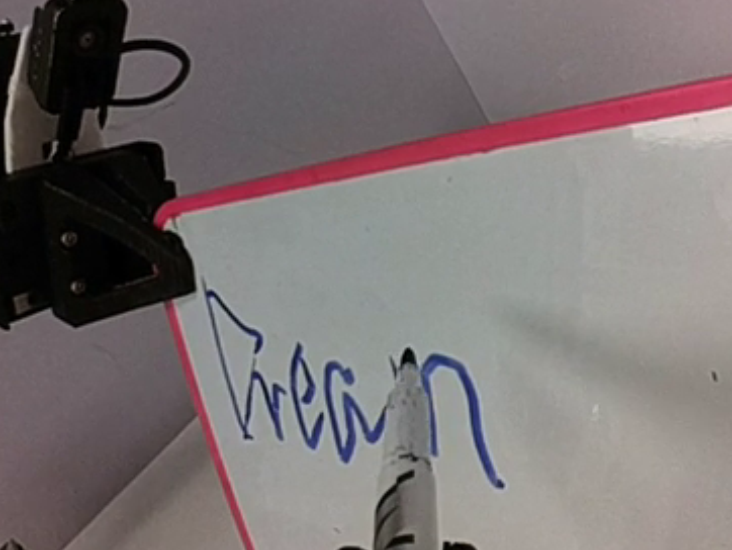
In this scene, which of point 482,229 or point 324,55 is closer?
point 482,229

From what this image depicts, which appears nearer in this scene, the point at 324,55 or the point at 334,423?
the point at 334,423

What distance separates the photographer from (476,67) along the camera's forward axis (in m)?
0.839

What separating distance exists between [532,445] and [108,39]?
22.8 cm

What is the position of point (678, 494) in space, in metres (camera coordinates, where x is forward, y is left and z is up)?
(0.148, -0.073, -0.053)

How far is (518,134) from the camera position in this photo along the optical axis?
5.88 inches

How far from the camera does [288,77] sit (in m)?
0.749

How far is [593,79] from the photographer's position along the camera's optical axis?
70.8 centimetres

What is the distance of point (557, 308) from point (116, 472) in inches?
25.97

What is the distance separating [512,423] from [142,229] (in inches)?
6.16

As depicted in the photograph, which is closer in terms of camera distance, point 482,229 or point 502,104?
point 482,229

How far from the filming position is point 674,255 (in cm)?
13.2

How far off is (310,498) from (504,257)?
0.436ft

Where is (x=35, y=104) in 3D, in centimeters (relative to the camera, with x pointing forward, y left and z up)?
(27.5, 14.5, 7.2)

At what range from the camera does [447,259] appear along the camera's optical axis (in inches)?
6.82

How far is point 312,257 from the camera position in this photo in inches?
8.19

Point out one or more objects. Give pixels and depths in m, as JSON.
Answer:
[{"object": "marker", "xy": [407, 472], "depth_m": 0.117}]

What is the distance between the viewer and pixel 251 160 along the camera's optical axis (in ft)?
2.428
